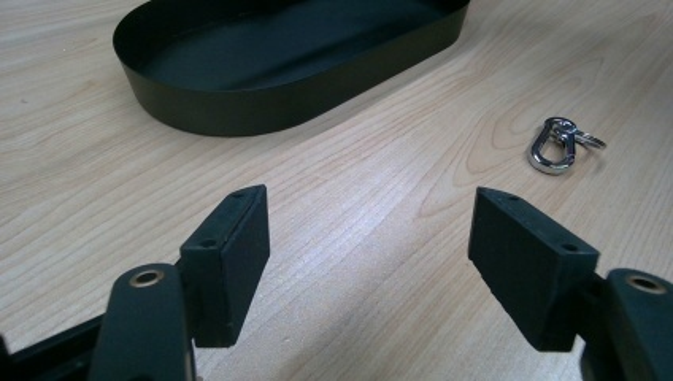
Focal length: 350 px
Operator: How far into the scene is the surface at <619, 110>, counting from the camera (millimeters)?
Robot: 236 millimeters
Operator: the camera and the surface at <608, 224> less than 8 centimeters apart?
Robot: nope
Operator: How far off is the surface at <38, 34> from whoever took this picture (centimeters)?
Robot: 27.2 centimeters
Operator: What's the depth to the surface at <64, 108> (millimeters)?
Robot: 211 millimeters
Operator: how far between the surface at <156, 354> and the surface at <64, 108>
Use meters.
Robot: 0.230 meters
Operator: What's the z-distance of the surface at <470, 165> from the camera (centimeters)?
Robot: 19.4 centimeters
